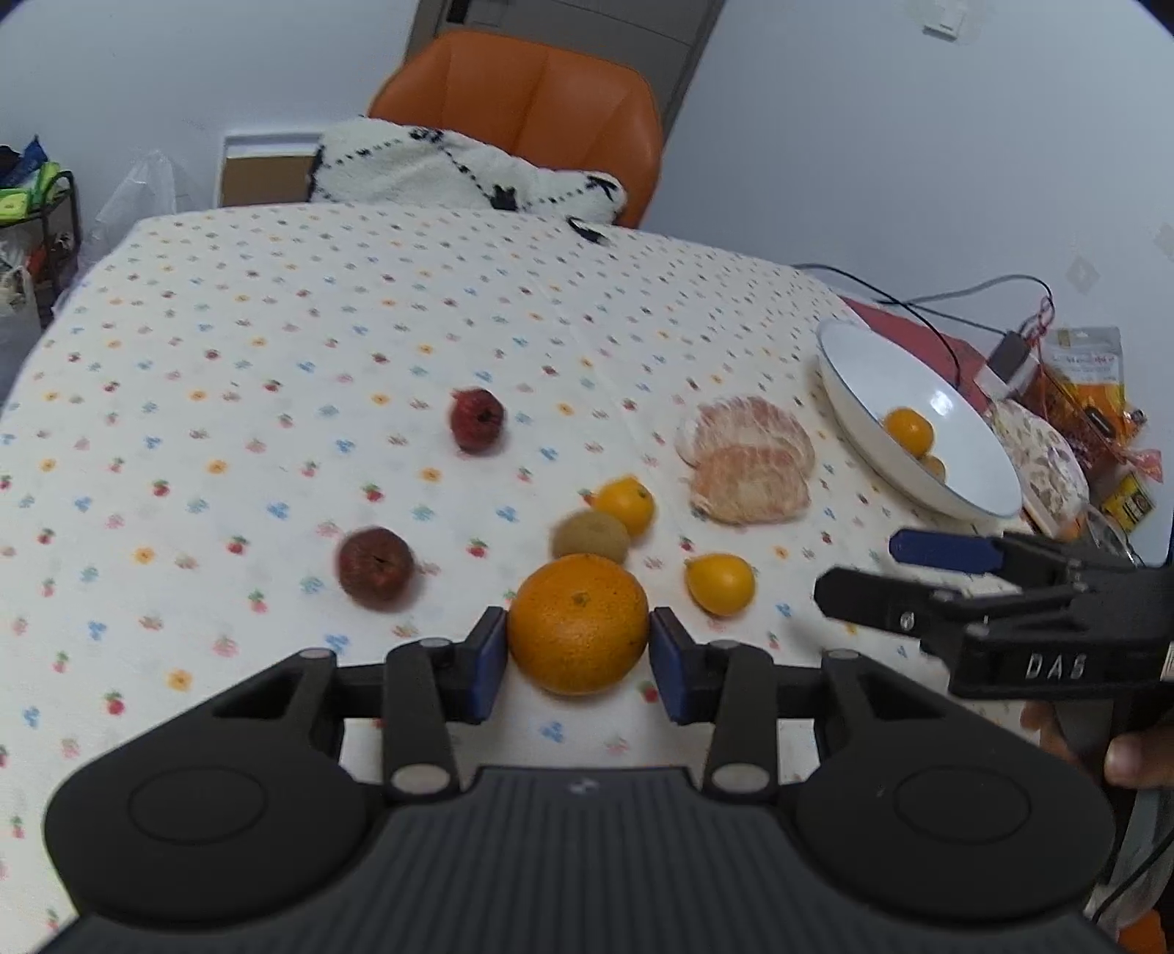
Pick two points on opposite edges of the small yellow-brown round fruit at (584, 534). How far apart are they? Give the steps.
True span ≈ 2.8 cm
Opposite edges: (552, 532), (629, 539)
Apparent span = sqrt((629 - 552)^2 + (539 - 532)^2) = 77 px
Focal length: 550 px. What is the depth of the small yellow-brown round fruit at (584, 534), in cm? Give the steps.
Distance = focal length * true span / apparent span = 550 * 2.8 / 77 = 20.0 cm
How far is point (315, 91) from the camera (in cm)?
107.4
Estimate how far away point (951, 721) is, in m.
0.062
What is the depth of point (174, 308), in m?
0.234
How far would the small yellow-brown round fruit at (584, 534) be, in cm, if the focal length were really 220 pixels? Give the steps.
Distance = focal length * true span / apparent span = 220 * 2.8 / 77 = 8.0 cm
